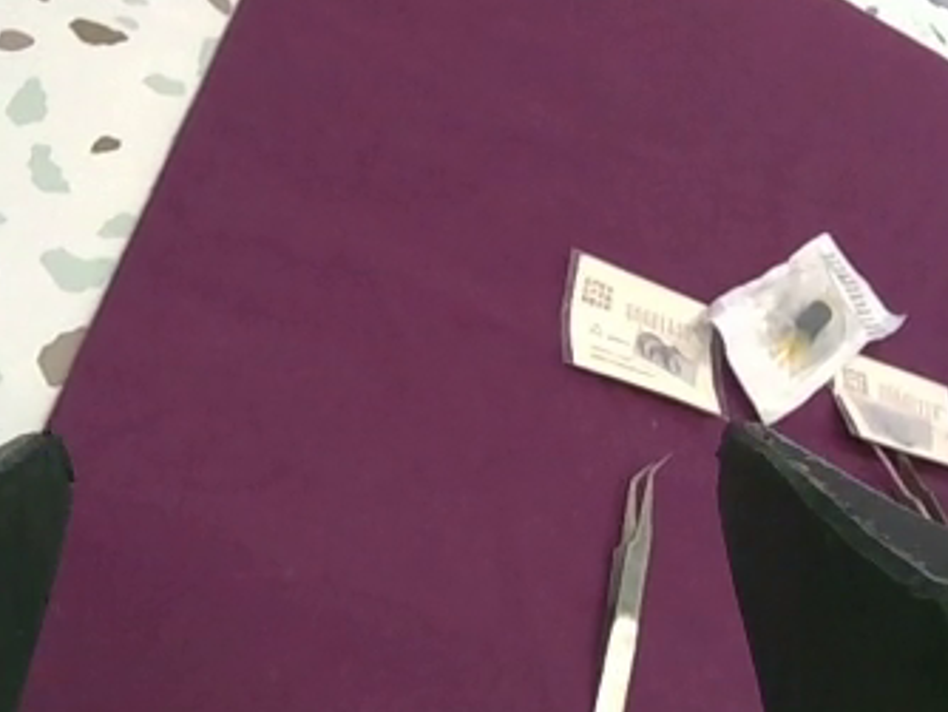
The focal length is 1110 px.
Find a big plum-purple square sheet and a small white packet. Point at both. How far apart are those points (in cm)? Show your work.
Big plum-purple square sheet: at (498, 60), depth ≈ 46.2 cm
Small white packet: at (793, 324), depth ≈ 45.0 cm
Gap across the image ≈ 16.2 cm
Depth gap = 46.2 - 45.0 = 1.2 cm
Distance = √(gap across the image² + depth gap²) = √(16.2² + 1.2²) = 16.2 cm
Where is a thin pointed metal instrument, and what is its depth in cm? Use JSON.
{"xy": [637, 534], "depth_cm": 36.1}
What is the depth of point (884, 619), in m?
0.095
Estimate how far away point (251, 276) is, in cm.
35.5
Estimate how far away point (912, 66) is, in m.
0.615
